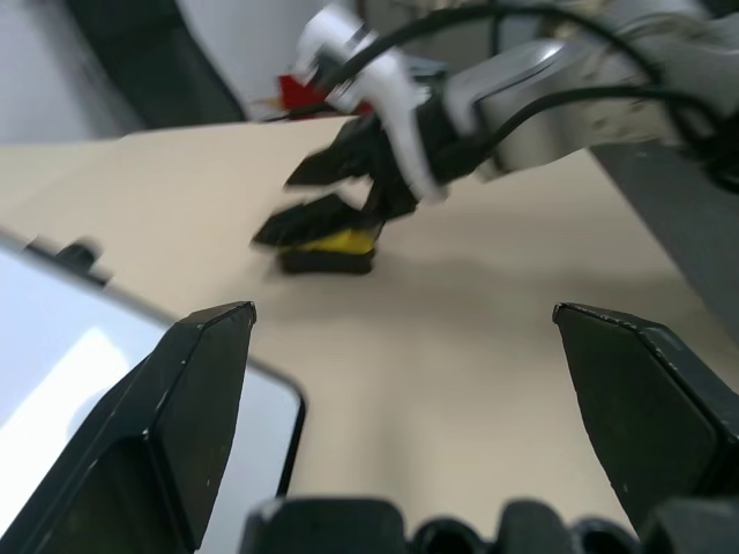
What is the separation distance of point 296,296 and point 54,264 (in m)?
0.14

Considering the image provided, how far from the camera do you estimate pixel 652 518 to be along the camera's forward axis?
0.170 feet

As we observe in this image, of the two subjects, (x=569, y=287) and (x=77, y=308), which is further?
(x=569, y=287)

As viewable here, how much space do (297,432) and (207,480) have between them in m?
0.14

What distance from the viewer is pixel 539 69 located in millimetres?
218

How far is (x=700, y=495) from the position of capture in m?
0.06

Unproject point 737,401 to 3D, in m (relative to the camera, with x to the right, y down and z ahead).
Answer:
(0.051, 0.017, 0.062)

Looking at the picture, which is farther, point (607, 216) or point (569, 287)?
point (607, 216)

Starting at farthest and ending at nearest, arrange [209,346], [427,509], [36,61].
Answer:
[36,61] → [427,509] → [209,346]

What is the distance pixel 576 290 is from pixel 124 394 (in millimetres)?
267

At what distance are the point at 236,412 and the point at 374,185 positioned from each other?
0.648ft

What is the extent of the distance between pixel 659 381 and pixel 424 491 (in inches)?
5.44

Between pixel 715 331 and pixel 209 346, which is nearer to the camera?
pixel 209 346

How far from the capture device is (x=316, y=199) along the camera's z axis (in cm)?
29.0

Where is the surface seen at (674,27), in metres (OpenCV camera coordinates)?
(0.137, -0.113, 0.201)

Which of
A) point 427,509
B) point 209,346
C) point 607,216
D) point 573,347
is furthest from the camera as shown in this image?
point 607,216

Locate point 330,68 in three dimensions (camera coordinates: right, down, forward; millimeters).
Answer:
(-19, -105, 225)

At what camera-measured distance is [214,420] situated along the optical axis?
0.252 ft

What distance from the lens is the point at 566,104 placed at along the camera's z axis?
220mm

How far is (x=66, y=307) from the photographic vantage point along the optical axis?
0.18 meters

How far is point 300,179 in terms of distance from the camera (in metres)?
0.31

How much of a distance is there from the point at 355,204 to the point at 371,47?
9.5 cm

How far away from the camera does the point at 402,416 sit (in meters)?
0.21
